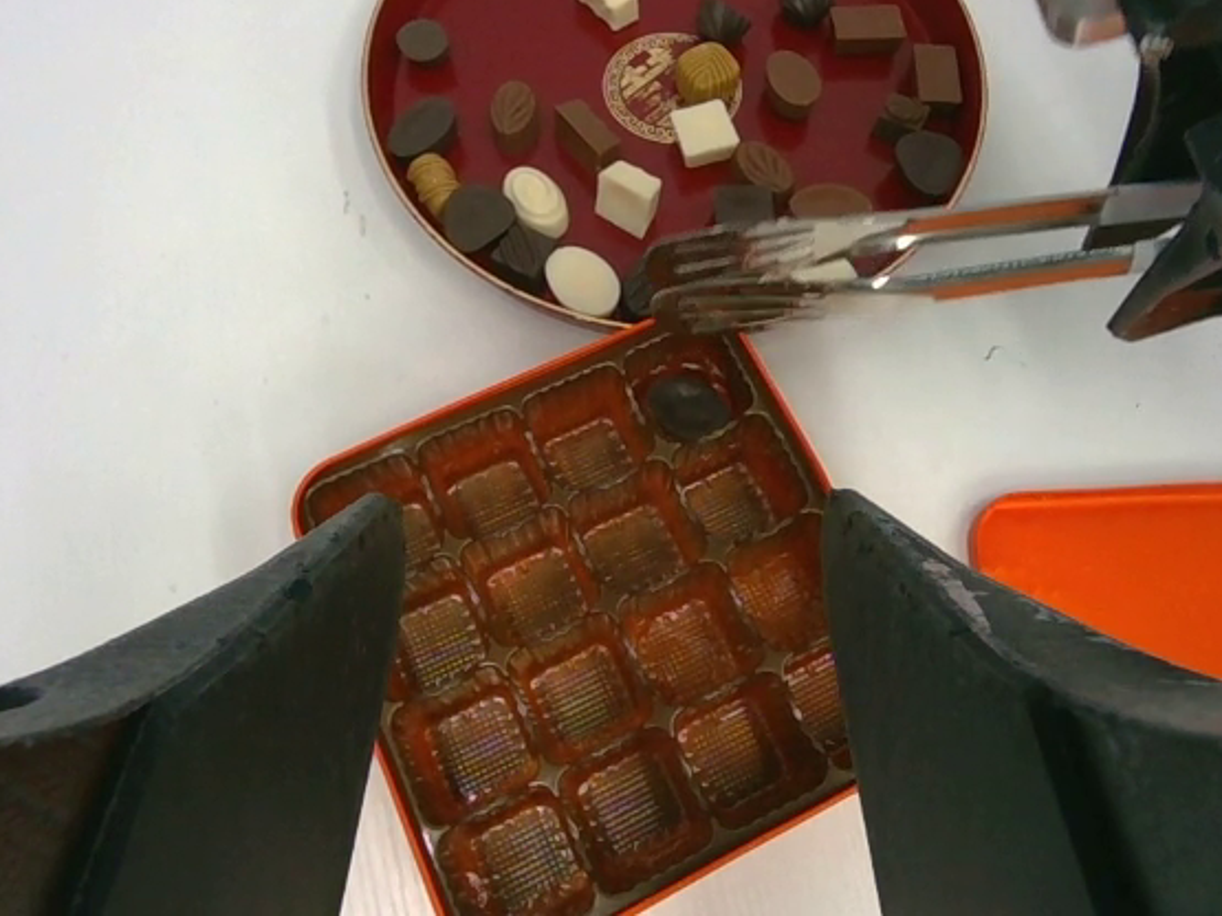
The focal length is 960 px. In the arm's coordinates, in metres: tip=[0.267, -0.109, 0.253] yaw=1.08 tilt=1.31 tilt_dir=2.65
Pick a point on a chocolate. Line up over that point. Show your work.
Chocolate: pixel (870, 25)
Spot straight below the gripper: (616, 687)
Error right in the picture: about 0.130 m
Error up in the picture: about 0.321 m
Picture right, in the arm's axes = (cos(yaw), sin(yaw)) = (cos(1.08), sin(1.08)) = (0.471, 0.882)
Picture up, in the arm's axes = (-sin(yaw), cos(yaw)) = (-0.882, 0.471)
Move = error right * picture right + error up * picture up = 0.130 * (0.471, 0.882) + 0.321 * (-0.882, 0.471) = (-0.222, 0.266) m
New position = tip + move = (0.267, -0.109) + (-0.222, 0.266) = (0.045, 0.157) m
Distance to move = sqrt((-0.222)^2 + 0.266^2) = 0.346 m
Already lined up (within 0.02 m)? 0.346 >= 0.02, so no
